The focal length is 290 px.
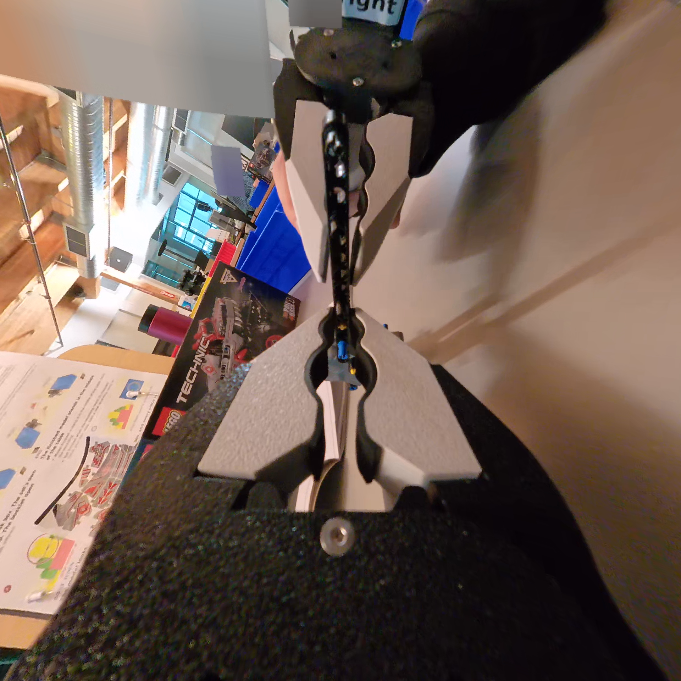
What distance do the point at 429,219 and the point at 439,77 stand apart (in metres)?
0.097

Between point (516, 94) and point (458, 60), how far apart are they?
0.196 feet

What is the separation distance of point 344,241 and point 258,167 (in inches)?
138.23

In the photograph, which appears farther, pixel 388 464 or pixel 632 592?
pixel 632 592

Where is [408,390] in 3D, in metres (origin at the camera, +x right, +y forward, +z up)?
(0.020, 0.086, -0.015)

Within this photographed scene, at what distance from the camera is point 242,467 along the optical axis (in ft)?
0.213

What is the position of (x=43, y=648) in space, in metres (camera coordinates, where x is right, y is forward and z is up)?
(-0.042, 0.041, -0.044)

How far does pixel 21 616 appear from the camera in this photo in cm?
30.2

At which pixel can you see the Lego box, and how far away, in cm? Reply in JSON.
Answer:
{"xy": [236, 342], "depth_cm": 39.3}

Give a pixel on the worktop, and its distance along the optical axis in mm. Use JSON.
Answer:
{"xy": [553, 332], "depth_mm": 138}

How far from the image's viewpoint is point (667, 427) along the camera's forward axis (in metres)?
0.097

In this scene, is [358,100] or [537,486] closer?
[537,486]

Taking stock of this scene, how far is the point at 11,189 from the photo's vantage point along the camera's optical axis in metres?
3.663

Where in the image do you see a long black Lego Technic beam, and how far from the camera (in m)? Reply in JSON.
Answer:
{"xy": [339, 221], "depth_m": 0.104}

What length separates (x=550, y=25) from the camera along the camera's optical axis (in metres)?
0.192

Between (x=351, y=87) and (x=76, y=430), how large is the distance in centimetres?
51.4

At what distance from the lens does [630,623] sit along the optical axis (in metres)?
0.088

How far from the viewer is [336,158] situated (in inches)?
3.59

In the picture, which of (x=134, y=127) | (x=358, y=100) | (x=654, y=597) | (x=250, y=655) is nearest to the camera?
(x=250, y=655)

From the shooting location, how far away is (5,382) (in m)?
0.415
